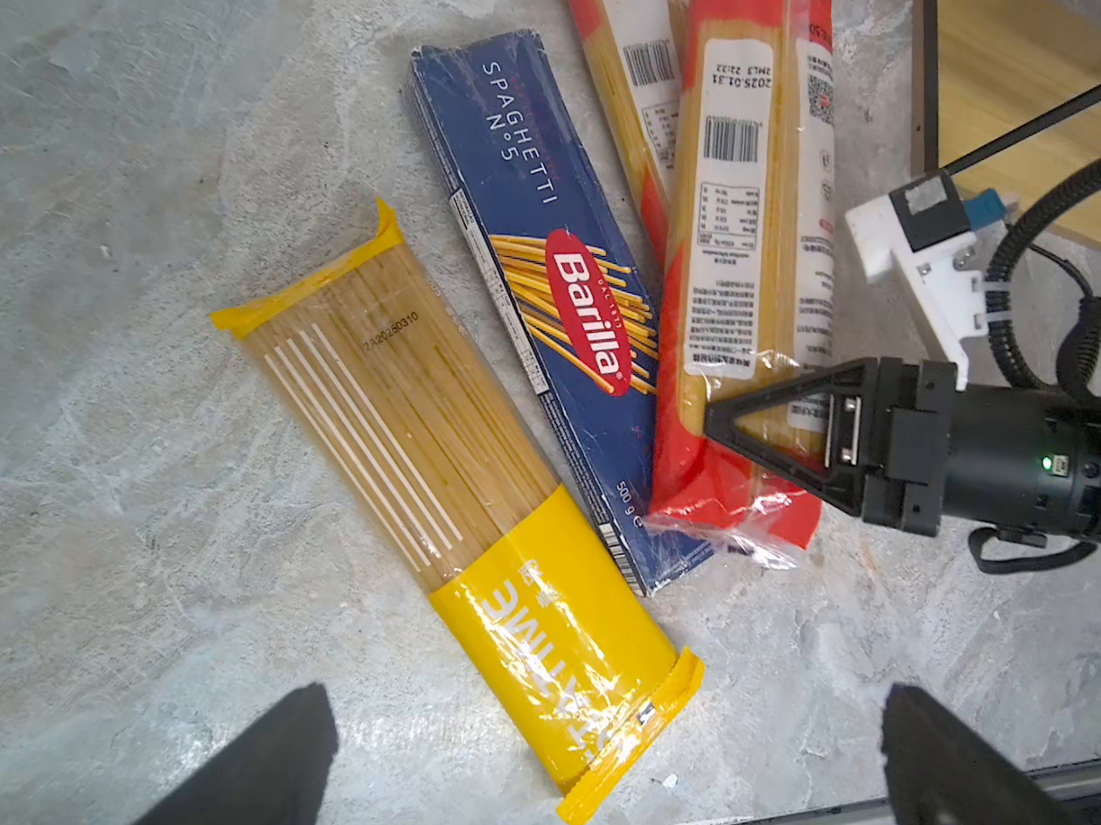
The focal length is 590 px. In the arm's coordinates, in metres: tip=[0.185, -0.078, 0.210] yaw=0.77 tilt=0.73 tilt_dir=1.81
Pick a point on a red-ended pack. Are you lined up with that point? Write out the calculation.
Red-ended pack: at (742, 185)
Where the gripper would land if lowered vertically: (446, 548)
Offset right in the image ≈ 0.137 m
Offset up in the image ≈ 0.167 m
Image right, in the arm's axes = (cos(yaw), sin(yaw)) = (cos(0.77), sin(0.77)) = (0.718, 0.696)
Image up, in the arm's axes = (-sin(yaw), cos(yaw)) = (-0.696, 0.718)
Move = offset right × image right + offset up × image up = 0.137 × (0.718, 0.696) + 0.167 × (-0.696, 0.718) = (-0.018, 0.215) m
New position = tip + move = (0.185, -0.078) + (-0.018, 0.215) = (0.167, 0.137) m
Length of the move = √((-0.018)² + 0.215²) = 0.216 m
Lined up (within 0.02 m)? 0.216 ≥ 0.02, so no
